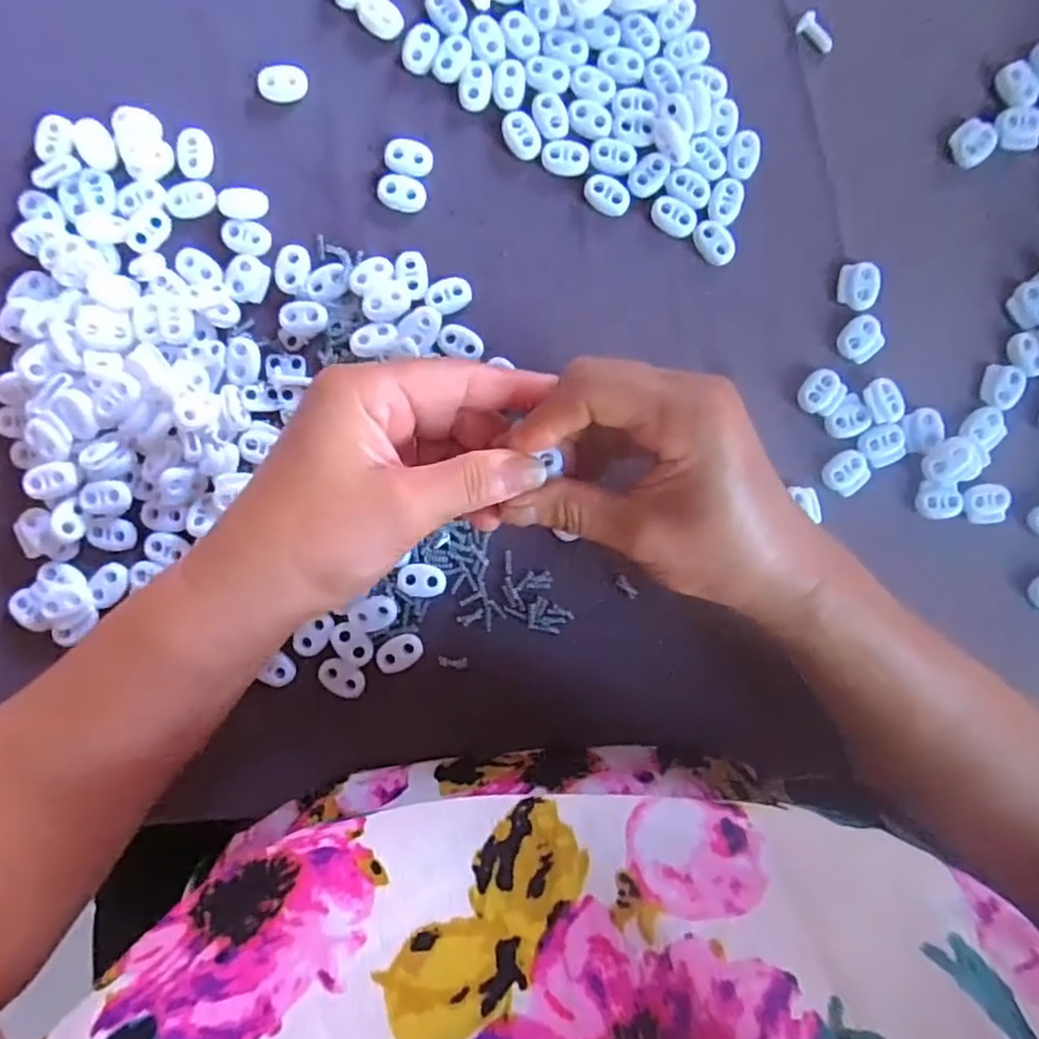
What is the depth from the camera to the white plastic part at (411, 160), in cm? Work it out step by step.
Edge pixels: (383, 158), (433, 158)
Physical span across the line of sight ~ 2.4 cm
Span in the image = 433 - 383 = 50 px
Focal length ~ 680 px
Depth = focal length * physical span / span in the image = 680 * 2.4 / 50 = 32.6 cm
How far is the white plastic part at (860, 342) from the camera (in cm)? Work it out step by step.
Edge pixels: (879, 320), (842, 357)
Physical span across the line of sight ~ 2.5 cm
Span in the image = sqrt((879 - 842)**2 + (357 - 320)**2) = 52 px
Depth = focal length * physical span / span in the image = 680 * 2.5 / 52 = 32.7 cm
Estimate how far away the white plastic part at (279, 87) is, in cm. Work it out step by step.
Edge pixels: (256, 84), (308, 84)
Physical span across the line of sight ~ 2.5 cm
Span in the image = 308 - 256 = 52 px
Depth = focal length * physical span / span in the image = 680 * 2.5 / 52 = 32.7 cm
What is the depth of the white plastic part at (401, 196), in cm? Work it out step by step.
Edge pixels: (376, 193), (426, 193)
Physical span across the line of sight ~ 2.4 cm
Span in the image = 426 - 376 = 50 px
Depth = focal length * physical span / span in the image = 680 * 2.4 / 50 = 32.6 cm
